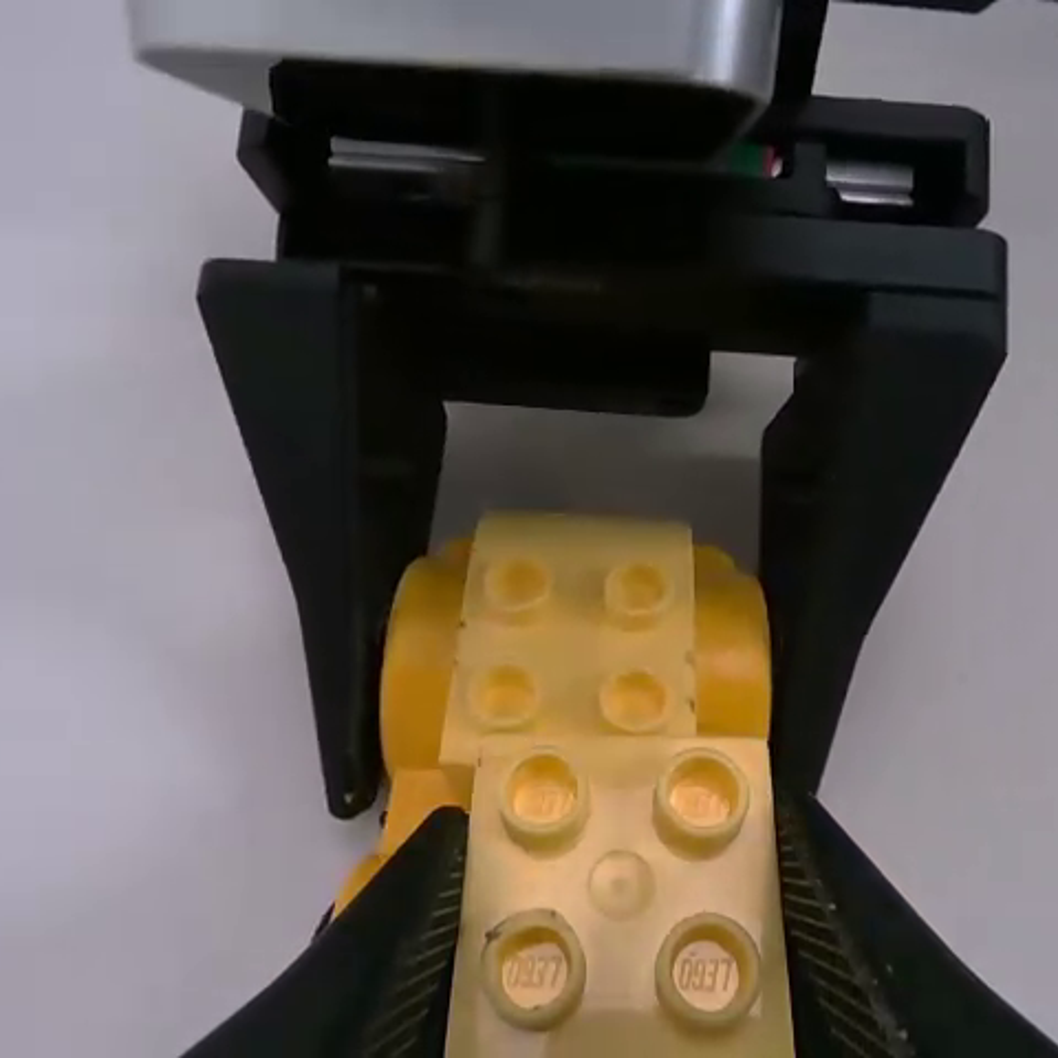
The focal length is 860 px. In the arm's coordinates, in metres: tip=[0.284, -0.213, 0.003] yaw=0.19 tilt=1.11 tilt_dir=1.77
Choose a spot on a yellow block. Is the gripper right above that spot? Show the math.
Yellow block: at (622, 882)
Going straight down, the gripper lands at: (622, 849)
Gap right in the picture ≈ 0.001 m
Gap up in the picture ≈ -0.006 m
Picture right, in the arm's axes = (cos(yaw), sin(yaw)) = (cos(0.19), sin(0.19)) = (0.982, 0.189)
Picture up, in the arm's axes = (-sin(yaw), cos(yaw)) = (-0.189, 0.982)
Move = gap right × picture right + gap up × picture up = 0.001 × (0.982, 0.189) + (-0.006) × (-0.189, 0.982) = (0.002, -0.006) m
Target = tip + move = (0.284, -0.213) + (0.002, -0.006) = (0.286, -0.219) m
Length of the move = √(0.002² + (-0.006)²) = 0.006 m
Lined up (within 0.02 m)? 0.006 < 0.02, so yes
